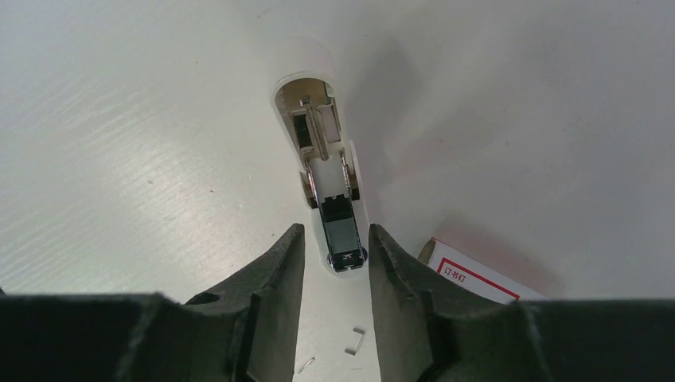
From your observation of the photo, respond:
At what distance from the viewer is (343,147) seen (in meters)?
0.137

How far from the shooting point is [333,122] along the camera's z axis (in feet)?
0.392

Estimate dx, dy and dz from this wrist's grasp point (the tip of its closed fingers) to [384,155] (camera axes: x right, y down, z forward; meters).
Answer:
(0.023, -0.035, 0.018)

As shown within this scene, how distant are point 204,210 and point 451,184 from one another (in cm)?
12.4

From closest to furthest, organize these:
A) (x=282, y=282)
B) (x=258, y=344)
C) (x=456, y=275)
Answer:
(x=258, y=344)
(x=282, y=282)
(x=456, y=275)

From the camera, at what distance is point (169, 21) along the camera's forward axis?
0.161m

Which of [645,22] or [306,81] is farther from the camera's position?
[645,22]

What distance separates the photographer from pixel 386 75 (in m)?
0.164

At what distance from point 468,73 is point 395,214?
0.076m

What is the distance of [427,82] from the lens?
6.45 inches

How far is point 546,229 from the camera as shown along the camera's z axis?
0.171m

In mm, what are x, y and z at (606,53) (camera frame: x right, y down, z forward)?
(127, -66, 162)

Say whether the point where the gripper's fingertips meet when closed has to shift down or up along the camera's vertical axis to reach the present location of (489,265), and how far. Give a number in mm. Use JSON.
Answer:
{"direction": "down", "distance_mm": 20}

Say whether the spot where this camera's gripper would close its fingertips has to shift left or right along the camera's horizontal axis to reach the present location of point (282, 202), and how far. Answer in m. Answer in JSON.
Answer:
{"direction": "left", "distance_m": 0.027}

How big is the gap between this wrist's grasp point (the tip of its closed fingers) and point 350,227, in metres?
0.009

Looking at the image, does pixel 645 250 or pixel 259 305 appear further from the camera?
pixel 645 250

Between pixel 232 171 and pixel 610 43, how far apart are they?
192mm

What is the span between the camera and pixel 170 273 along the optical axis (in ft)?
0.572

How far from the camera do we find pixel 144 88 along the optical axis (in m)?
0.165

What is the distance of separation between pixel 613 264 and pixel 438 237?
91mm

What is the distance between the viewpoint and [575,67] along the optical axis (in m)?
0.163

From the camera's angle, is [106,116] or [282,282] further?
[106,116]

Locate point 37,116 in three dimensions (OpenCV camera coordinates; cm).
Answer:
(-14.9, -3.7, 16.6)

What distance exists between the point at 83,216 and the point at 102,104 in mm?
57

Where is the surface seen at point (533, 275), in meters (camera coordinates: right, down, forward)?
(0.099, 0.043, 0.173)

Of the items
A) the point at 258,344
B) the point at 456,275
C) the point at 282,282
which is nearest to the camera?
the point at 258,344

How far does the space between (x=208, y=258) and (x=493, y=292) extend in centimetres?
14.0
